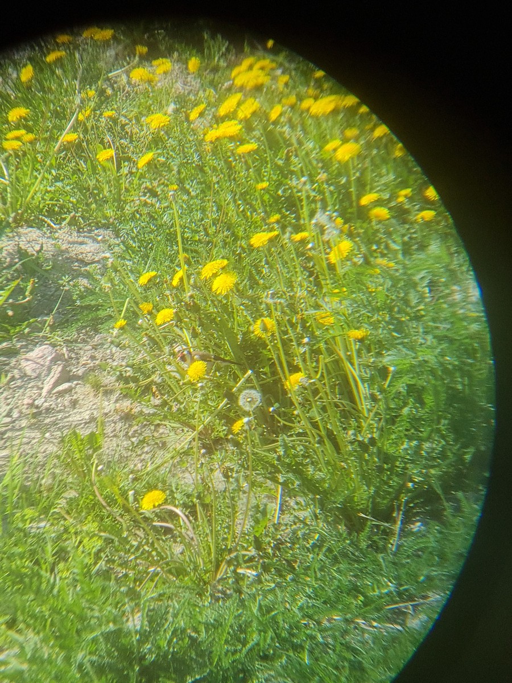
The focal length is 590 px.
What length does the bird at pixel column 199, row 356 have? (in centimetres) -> Estimated 11.6 centimetres.
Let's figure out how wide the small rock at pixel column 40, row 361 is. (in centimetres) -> Around 5.5 centimetres, I'd say.
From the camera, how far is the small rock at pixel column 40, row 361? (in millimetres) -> Maybe 1103 millimetres.
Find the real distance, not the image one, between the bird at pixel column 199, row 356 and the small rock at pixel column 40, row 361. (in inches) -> Around 12.0 inches, point to point.
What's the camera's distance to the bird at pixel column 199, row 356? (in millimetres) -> It's 1060 millimetres away.
